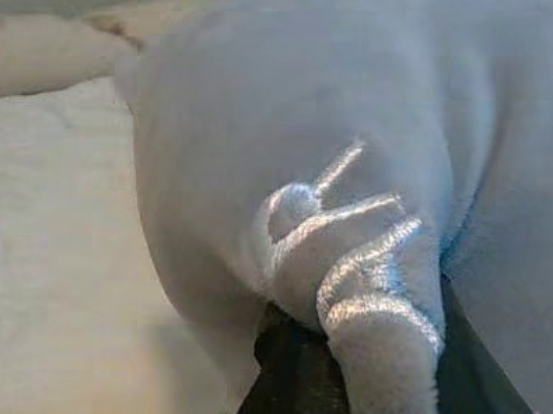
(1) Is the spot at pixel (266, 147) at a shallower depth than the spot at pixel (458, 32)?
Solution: yes
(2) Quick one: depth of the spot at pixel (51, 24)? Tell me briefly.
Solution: 40.8 inches, roughly.
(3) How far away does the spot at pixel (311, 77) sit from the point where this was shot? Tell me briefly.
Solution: 4.4 inches.
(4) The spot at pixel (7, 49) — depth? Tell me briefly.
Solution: 38.6 inches or so.
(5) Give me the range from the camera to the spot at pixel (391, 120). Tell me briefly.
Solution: I'd say 3.8 inches.
